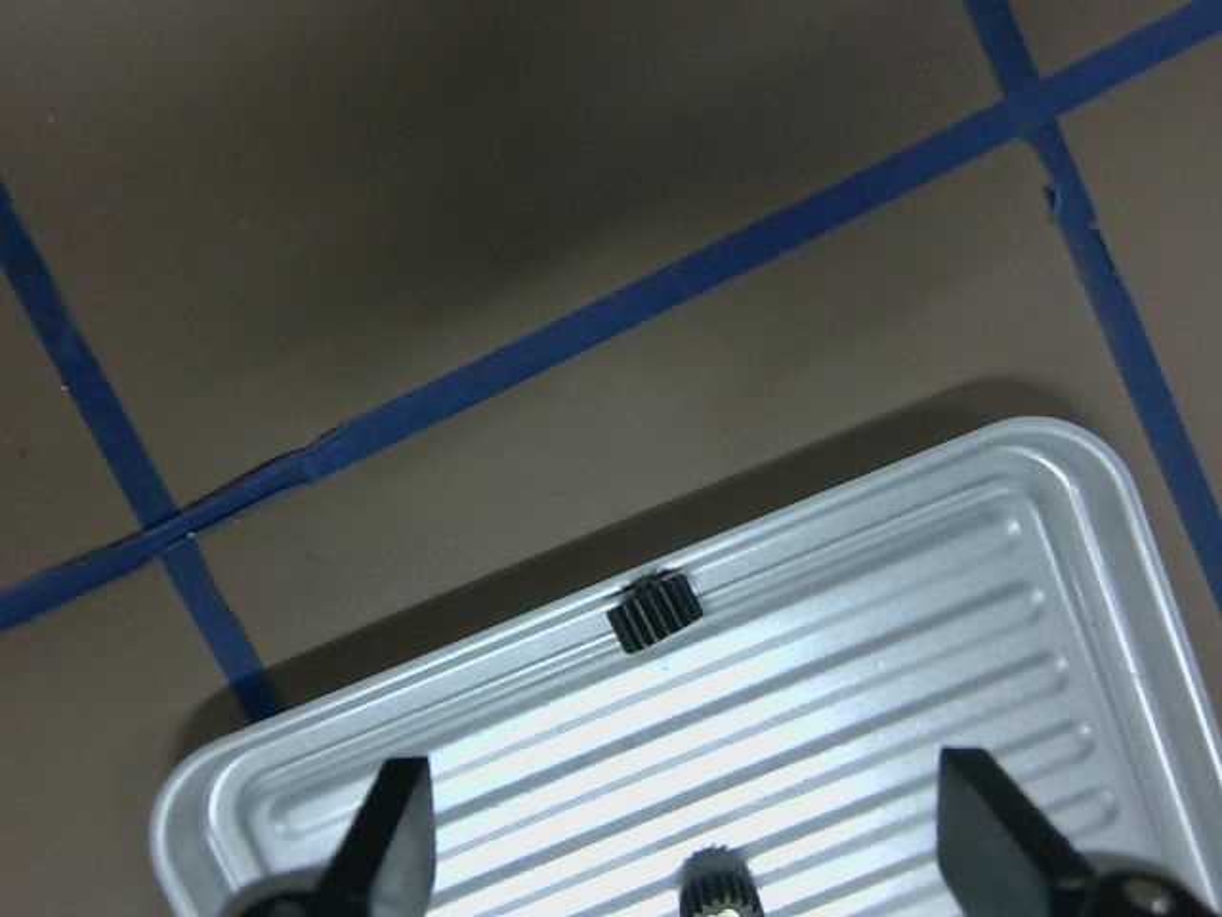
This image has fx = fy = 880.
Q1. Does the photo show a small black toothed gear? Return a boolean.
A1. True

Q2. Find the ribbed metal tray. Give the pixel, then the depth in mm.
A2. (953, 554), 223 mm

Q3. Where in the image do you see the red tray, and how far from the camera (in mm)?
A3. I don't see a red tray.

